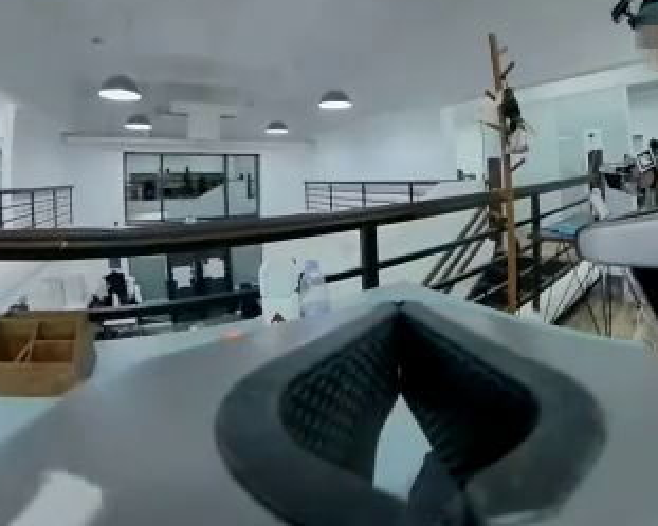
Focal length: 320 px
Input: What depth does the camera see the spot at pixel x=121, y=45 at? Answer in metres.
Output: 3.797
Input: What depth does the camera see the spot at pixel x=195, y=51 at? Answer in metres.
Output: 4.347
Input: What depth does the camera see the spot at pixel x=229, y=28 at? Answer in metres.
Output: 3.829
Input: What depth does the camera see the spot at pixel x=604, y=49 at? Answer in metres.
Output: 2.059
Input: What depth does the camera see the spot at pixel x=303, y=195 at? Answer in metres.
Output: 6.332
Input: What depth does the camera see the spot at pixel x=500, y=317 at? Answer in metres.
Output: 0.814
